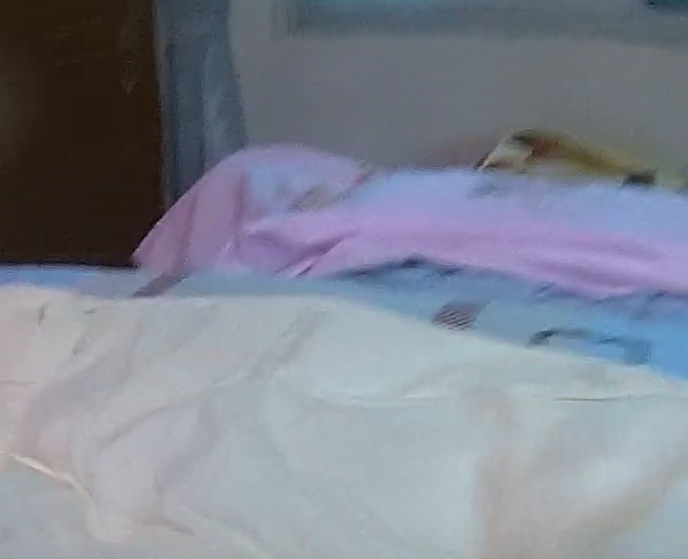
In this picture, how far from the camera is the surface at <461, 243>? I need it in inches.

24.0 inches

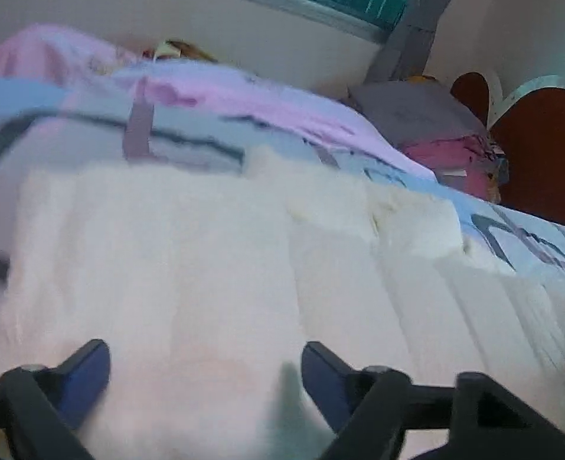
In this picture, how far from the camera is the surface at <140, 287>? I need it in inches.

8.4 inches

